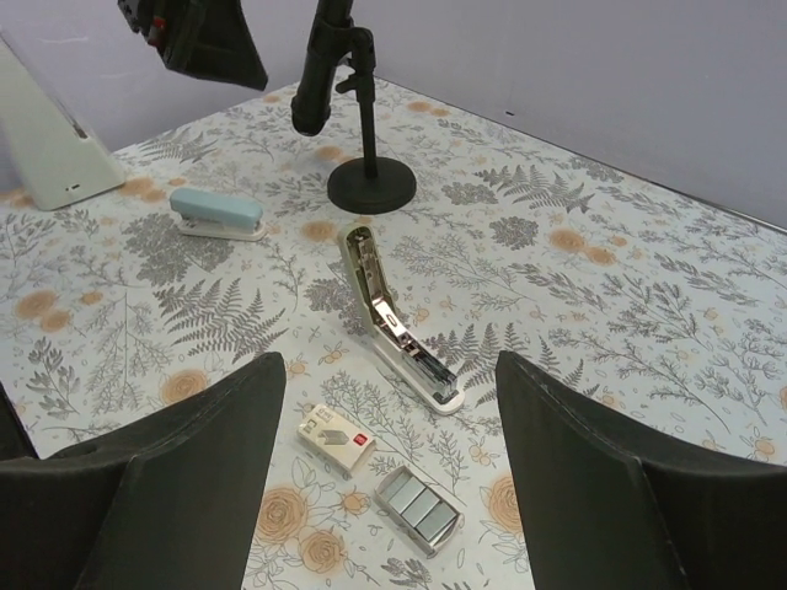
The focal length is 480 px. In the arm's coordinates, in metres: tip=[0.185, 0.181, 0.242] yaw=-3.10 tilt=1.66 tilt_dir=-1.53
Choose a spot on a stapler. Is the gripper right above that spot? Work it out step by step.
Stapler: at (397, 347)
Where the gripper would land: (403, 581)
Error right in the picture ≈ -0.003 m
Error up in the picture ≈ 0.173 m
Picture right, in the arm's axes = (cos(yaw), sin(yaw)) = (cos(-3.10), sin(-3.10)) = (-0.999, -0.042)
Picture up, in the arm's axes = (-sin(yaw), cos(yaw)) = (0.042, -0.999)
Move = error right × picture right + error up × picture up = -0.003 × (-0.999, -0.042) + 0.173 × (0.042, -0.999) = (0.010, -0.173) m
Target = tip + move = (0.185, 0.181) + (0.010, -0.173) = (0.195, 0.008) m
Length of the move = √(0.010² + (-0.173)²) = 0.173 m
Lined up (within 0.02 m)? 0.173 ≥ 0.02, so no
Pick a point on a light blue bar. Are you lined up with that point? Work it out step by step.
Light blue bar: at (241, 214)
Where the gripper would land: (403, 581)
Error right in the picture ≈ -0.174 m
Error up in the picture ≈ 0.351 m
Picture right, in the arm's axes = (cos(yaw), sin(yaw)) = (cos(-3.10), sin(-3.10)) = (-0.999, -0.042)
Picture up, in the arm's axes = (-sin(yaw), cos(yaw)) = (0.042, -0.999)
Move = error right × picture right + error up × picture up = -0.174 × (-0.999, -0.042) + 0.351 × (0.042, -0.999) = (0.189, -0.343) m
Target = tip + move = (0.185, 0.181) + (0.189, -0.343) = (0.374, -0.162) m
Length of the move = √(0.189² + (-0.343)²) = 0.392 m
Lined up (within 0.02 m)? 0.392 ≥ 0.02, so no
